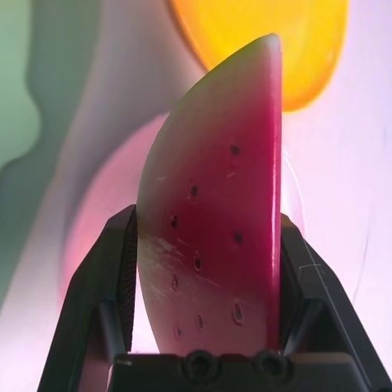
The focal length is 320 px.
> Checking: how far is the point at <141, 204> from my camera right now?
11.9 centimetres.
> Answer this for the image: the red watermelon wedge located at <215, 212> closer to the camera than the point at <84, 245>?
Yep.
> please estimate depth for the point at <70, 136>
16.3 centimetres.
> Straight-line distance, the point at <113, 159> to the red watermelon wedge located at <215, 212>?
10.7 centimetres.
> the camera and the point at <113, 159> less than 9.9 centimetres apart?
Nope.
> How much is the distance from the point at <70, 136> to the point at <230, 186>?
11.1 centimetres.
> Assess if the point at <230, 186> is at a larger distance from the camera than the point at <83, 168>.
Nope.
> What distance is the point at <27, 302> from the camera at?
15.5 centimetres.
